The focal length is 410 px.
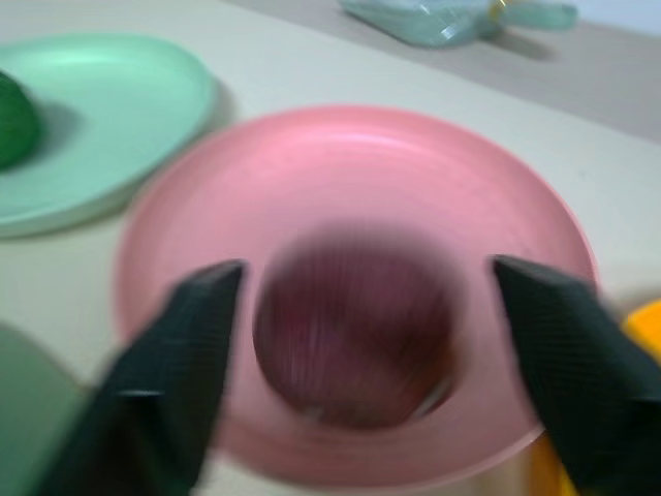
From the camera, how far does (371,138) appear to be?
0.241 meters

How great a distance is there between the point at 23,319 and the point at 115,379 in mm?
142

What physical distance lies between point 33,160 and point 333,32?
270 mm

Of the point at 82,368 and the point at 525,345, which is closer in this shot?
the point at 525,345

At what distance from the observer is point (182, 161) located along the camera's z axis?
200 mm

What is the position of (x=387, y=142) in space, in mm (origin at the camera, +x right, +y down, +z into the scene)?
(37, -62, 240)

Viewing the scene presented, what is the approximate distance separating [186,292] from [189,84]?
0.239m

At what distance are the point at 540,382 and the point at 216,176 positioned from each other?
0.589ft

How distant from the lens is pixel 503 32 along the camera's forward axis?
0.381 metres

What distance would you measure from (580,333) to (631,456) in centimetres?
1.9

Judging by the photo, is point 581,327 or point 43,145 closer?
point 581,327

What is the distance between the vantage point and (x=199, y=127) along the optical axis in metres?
0.241

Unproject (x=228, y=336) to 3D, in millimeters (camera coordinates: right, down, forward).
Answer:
(-21, 19, 87)

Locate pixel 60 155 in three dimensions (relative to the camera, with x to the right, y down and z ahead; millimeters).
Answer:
(-156, -54, 237)

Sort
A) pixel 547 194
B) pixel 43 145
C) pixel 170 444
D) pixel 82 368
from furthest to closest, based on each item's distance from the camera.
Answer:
pixel 43 145, pixel 547 194, pixel 82 368, pixel 170 444

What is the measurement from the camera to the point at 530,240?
0.186 metres

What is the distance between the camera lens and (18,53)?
0.920ft

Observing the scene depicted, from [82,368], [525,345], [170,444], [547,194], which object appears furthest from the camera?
[547,194]

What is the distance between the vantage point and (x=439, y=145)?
0.233 meters

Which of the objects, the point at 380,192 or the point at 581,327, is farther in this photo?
the point at 380,192

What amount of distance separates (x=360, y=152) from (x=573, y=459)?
0.191 m

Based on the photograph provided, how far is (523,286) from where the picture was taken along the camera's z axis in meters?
0.087

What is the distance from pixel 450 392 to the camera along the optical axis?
5.26 inches
